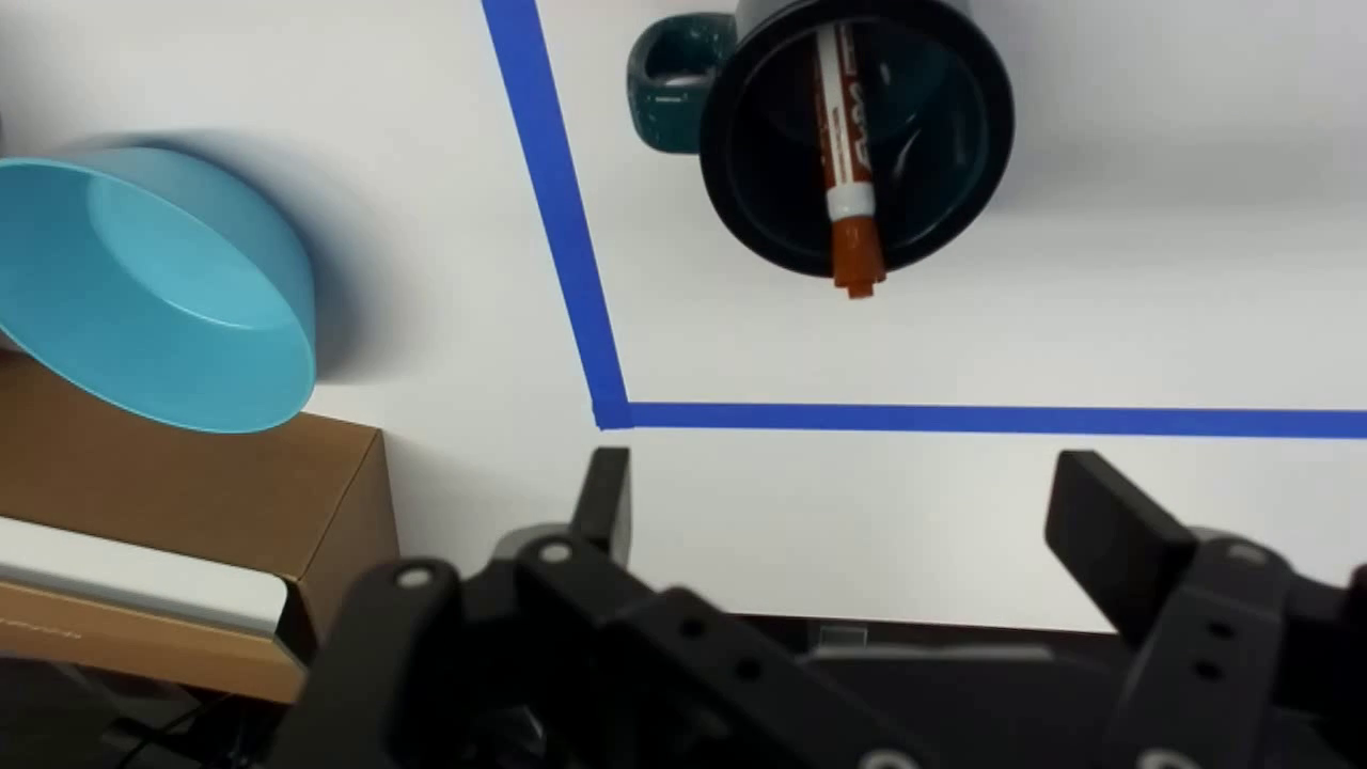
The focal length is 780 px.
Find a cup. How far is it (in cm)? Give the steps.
Location: (742, 87)
Edges: (642, 138), (1012, 138)
Span in the image = 1012 − 642 = 370 px
Actual span ≈ 12.4 cm
Depth = focal length × actual span / span in the image = 780 × 12.4 / 370 = 26.1 cm
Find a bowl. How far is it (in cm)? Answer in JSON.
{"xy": [154, 260], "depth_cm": 45.5}
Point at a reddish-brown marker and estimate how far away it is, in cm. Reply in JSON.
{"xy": [857, 249], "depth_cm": 27.6}
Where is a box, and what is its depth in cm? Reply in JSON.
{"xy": [192, 537], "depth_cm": 46.6}
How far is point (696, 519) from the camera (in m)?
0.59
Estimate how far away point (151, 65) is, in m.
0.37
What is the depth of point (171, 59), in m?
0.36
